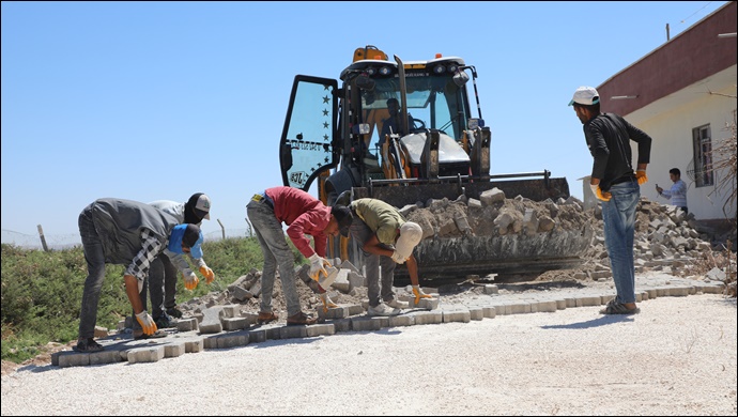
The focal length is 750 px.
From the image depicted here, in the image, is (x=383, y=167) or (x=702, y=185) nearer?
(x=383, y=167)

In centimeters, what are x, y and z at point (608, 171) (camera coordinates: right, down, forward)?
(234, -36, 732)

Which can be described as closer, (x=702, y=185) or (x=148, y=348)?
(x=148, y=348)

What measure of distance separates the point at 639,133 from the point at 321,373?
428cm

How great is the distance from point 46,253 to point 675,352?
1467 centimetres

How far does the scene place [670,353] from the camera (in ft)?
17.7

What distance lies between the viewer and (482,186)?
10.3 m

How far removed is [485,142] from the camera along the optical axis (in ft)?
34.1

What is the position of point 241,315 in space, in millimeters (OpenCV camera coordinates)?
(-1355, 1140, 7918)

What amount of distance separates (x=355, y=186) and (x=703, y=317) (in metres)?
5.54

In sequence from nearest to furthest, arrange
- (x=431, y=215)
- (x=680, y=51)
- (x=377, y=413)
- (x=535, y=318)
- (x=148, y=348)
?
(x=377, y=413) → (x=148, y=348) → (x=535, y=318) → (x=431, y=215) → (x=680, y=51)

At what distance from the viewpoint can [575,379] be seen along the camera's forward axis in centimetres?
474

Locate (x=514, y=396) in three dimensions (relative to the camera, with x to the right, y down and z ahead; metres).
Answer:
(0.85, 1.10, 4.36)

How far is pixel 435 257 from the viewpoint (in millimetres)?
9914

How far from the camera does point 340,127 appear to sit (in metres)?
11.8

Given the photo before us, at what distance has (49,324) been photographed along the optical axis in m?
10.5

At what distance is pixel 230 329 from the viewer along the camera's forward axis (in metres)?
7.45

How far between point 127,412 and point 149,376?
1153 mm

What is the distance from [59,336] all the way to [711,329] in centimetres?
781

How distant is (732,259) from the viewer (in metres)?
10.9

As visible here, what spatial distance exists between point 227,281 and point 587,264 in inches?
271

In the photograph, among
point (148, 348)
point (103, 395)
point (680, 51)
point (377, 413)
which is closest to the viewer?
point (377, 413)

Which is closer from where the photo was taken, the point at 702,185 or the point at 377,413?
the point at 377,413
